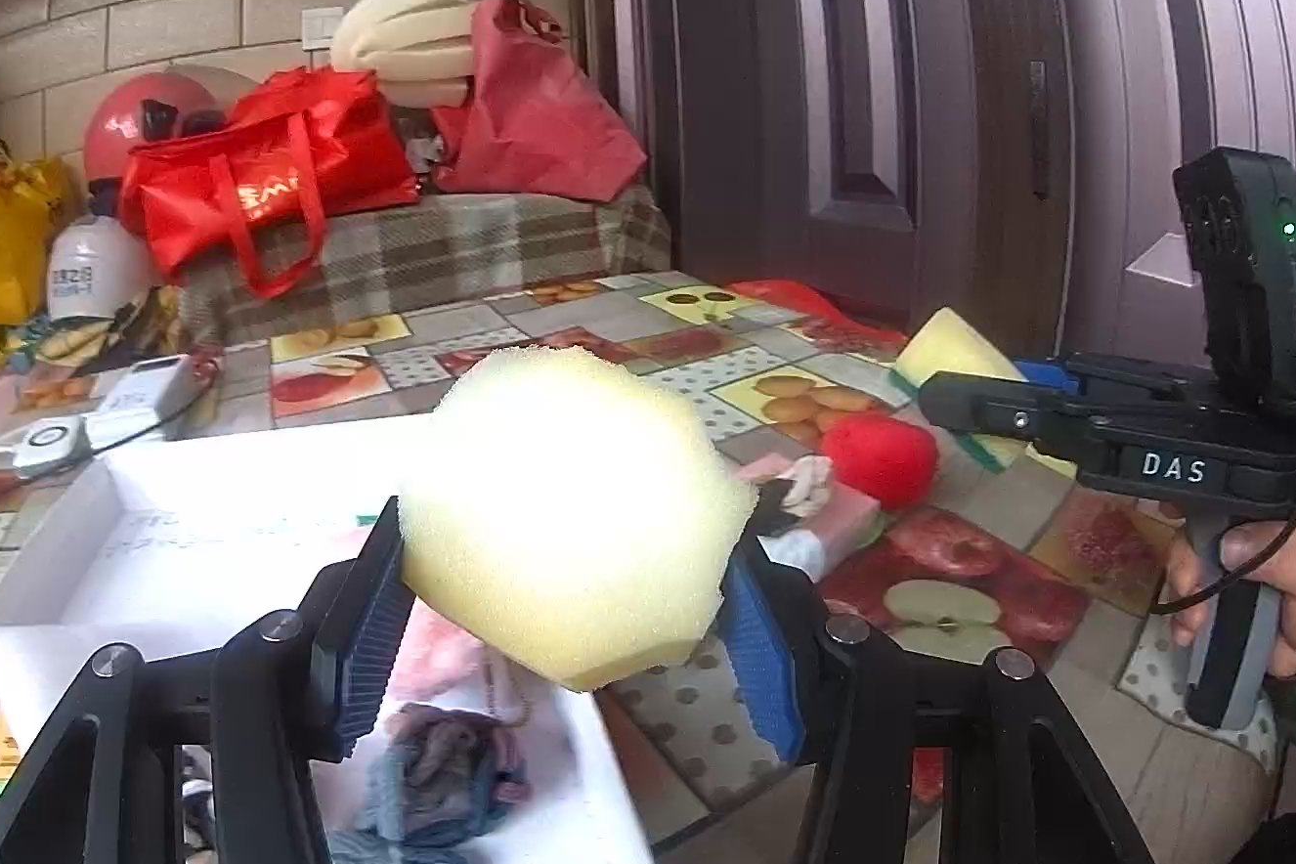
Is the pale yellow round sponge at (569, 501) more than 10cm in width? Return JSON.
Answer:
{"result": false}
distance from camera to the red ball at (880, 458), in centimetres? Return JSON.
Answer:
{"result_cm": 26.9}
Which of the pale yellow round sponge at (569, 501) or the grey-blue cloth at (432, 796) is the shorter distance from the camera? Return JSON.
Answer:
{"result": "pale yellow round sponge"}
